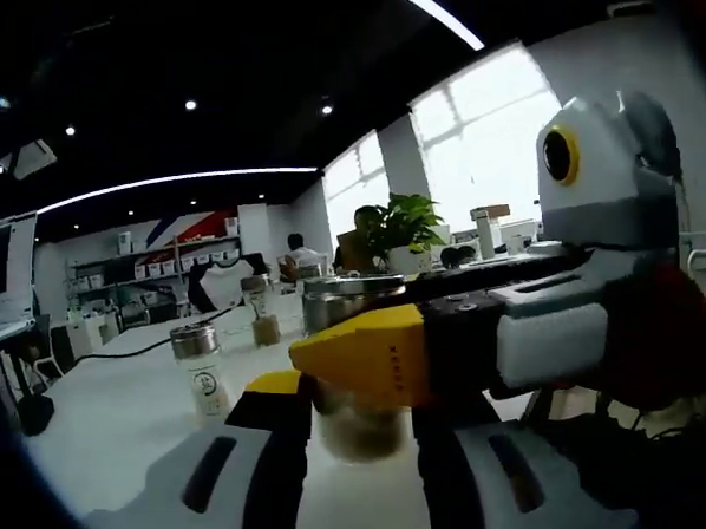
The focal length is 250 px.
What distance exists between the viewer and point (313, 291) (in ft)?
0.311

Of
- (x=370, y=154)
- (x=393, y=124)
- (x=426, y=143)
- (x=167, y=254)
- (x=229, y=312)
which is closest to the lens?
(x=229, y=312)

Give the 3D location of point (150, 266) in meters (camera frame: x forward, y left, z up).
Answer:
(3.682, 3.996, -0.059)

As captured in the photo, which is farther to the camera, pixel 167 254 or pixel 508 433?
pixel 167 254

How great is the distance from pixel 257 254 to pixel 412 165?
7.373 feet

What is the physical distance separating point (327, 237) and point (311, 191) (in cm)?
110.4

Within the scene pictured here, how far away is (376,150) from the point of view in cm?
330.7

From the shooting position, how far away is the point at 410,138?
8.888ft

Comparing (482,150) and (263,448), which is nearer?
(263,448)

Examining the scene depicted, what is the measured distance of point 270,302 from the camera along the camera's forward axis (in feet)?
1.353

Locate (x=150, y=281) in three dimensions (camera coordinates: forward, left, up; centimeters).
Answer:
(371.3, 403.8, -36.1)

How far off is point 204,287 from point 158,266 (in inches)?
158.37

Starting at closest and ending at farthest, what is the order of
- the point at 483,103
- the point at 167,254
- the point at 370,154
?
the point at 483,103, the point at 370,154, the point at 167,254

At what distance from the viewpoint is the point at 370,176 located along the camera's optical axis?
3.499 m

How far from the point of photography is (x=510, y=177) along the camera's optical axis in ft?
6.217

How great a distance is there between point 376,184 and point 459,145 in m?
1.422

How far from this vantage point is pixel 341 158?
398.2 centimetres

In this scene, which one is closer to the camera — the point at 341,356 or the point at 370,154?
the point at 341,356

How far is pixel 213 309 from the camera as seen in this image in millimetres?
1103

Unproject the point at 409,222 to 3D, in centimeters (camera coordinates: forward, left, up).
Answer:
(96.3, -22.3, 16.7)

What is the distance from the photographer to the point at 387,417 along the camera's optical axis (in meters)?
0.086

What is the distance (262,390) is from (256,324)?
0.337m

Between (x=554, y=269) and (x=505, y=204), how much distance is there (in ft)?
6.119
